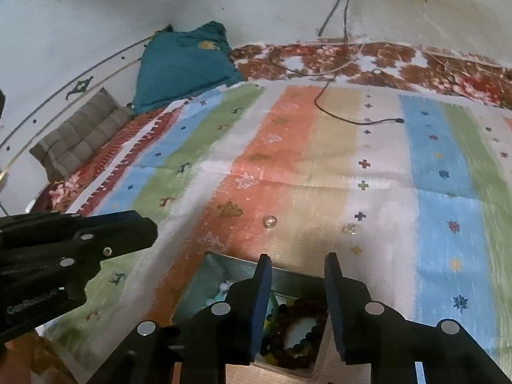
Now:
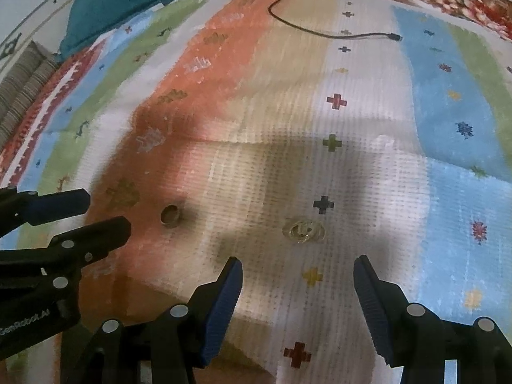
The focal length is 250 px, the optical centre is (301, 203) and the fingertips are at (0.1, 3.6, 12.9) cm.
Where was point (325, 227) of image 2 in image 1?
[362, 226]
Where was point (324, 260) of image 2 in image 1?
[362, 242]
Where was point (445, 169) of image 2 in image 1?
[428, 194]
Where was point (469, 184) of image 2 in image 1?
[445, 201]
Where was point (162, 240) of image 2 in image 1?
[263, 234]
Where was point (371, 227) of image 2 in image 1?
[387, 225]
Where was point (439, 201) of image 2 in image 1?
[425, 210]
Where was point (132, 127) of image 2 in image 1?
[231, 172]
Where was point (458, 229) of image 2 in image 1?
[439, 225]
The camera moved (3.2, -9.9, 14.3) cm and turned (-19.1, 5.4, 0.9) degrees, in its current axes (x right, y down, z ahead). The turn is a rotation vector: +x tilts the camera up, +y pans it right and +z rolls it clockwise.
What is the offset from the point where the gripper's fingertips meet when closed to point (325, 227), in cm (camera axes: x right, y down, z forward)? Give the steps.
Match in image 1: (362, 226)
Lens distortion: small
Corrected for the turn = (362, 226) rotated by (19.1, -5.4, -0.9) degrees = (338, 141)
Shift in y = 141 - 227 = -86 px
Pixels from centre = 141 - 203 = -62 px
Depth = (focal length * move down - pixels from centre * move ahead) / shift = (250 * (-9.9) - (-62) * 14.3) / (-86) = (-2475 - (-886.6)) / (-86) = -1588.4 / (-86) = 18.5 cm
Right of the camera = (x - centre x) * depth / focal length = (325 - 301) * 18.5 / 250 = 1.8 cm
Down from the camera = (y - centre y) * depth / focal length = (227 - 203) * 18.5 / 250 = 1.8 cm
Offset = (right, down, depth) - fingertips = (1.8, 1.8, 18.5) - (0.1, 3.6, 12.9) = (1.7, -1.8, 5.6) cm
Between the fingers? no
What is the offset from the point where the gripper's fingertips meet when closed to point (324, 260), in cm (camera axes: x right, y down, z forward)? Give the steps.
Match in image 1: (362, 242)
Lens distortion: small
Corrected for the turn = (362, 242) rotated by (19.1, -5.4, -0.9) degrees = (337, 157)
Shift in y = 157 - 260 = -103 px
Pixels from centre = 157 - 203 = -46 px
Depth = (focal length * move down - pixels from centre * move ahead) / shift = (250 * (-9.9) - (-46) * 14.3) / (-103) = (-2475 - (-657.8)) / (-103) = -1817.2 / (-103) = 17.6 cm
Right of the camera = (x - centre x) * depth / focal length = (324 - 301) * 17.6 / 250 = 1.6 cm
Down from the camera = (y - centre y) * depth / focal length = (260 - 203) * 17.6 / 250 = 4.0 cm
Offset = (right, down, depth) - fingertips = (1.6, 4.0, 17.6) - (0.1, 3.6, 12.9) = (1.5, 0.4, 4.7) cm
Between the fingers? no
